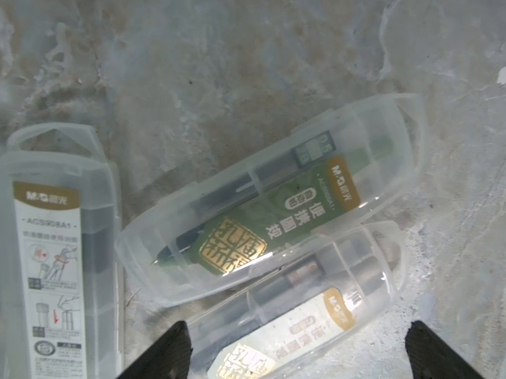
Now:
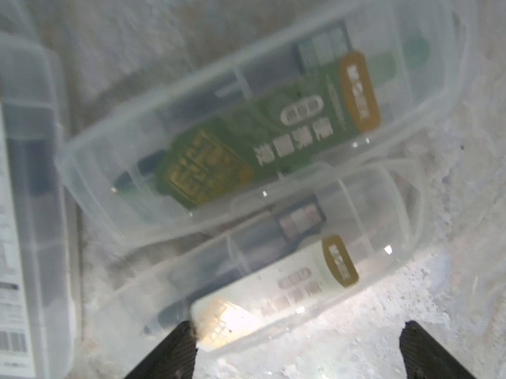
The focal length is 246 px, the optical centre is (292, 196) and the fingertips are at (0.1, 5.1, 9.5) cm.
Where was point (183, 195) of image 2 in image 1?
[212, 265]
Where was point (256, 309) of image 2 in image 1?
[272, 352]
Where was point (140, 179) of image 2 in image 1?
[177, 252]
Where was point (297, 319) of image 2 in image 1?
[307, 359]
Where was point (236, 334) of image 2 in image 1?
[256, 375]
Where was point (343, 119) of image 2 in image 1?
[332, 202]
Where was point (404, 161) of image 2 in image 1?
[384, 223]
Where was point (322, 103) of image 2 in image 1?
[315, 192]
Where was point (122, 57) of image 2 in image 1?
[162, 160]
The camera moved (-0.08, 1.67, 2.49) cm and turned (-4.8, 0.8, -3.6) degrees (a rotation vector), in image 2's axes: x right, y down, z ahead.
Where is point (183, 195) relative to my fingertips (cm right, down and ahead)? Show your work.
Same point in image 1: (212, 265)
Lens distortion: small, but non-square pixels can throw off triangulation
Depth by eye ~ 8.5 cm
Right of the camera = (x - centre x) * depth / focal length = (183 - 292) * 8.5 / 246 = -3.8 cm
Down from the camera = (y - centre y) * depth / focal length = (195 - 196) * 8.5 / 246 = 0.0 cm
Offset = (right, down, depth) - fingertips = (-3.8, 0.0, 8.5) - (0.1, 5.1, 9.5) = (-3.9, -5.1, -1.0) cm
Between the fingers? no
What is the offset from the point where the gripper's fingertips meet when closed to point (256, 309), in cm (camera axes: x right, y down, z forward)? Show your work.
Same point in image 1: (272, 352)
Lens distortion: small, but non-square pixels can throw off triangulation
Depth by eye ~ 9.6 cm
Right of the camera ~ -1.4 cm
Down from the camera ~ 4.1 cm
Offset = (right, down, depth) - fingertips = (-1.4, 4.1, 9.6) - (0.1, 5.1, 9.5) = (-1.5, -1.0, 0.1) cm
Between the fingers? yes
